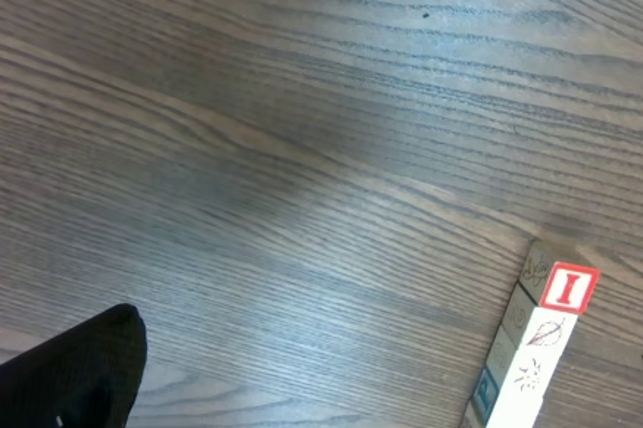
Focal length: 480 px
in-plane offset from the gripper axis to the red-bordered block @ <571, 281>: Right by 11 centimeters and down by 11 centimeters
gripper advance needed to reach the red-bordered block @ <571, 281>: 15 centimeters
